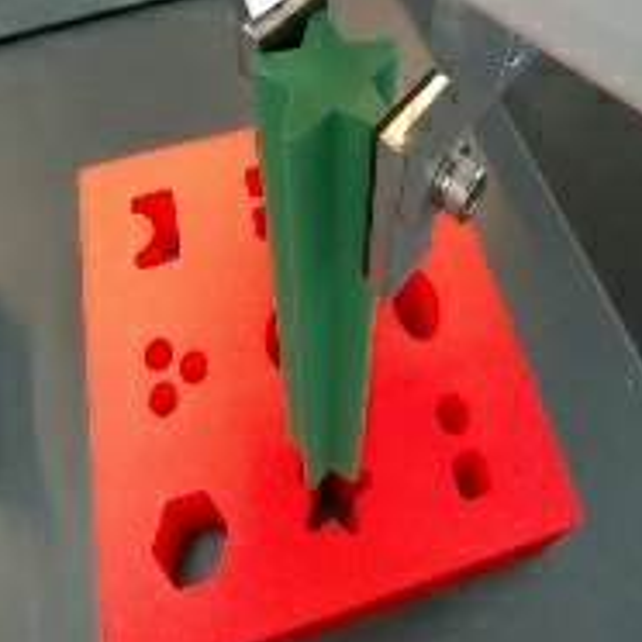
> Can you see whether the spot at (440, 288) or the peg at pixel (322, 264) is farther from the camera?
spot at (440, 288)
> Find a red block and give the pixel.
(226, 402)
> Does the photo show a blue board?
No
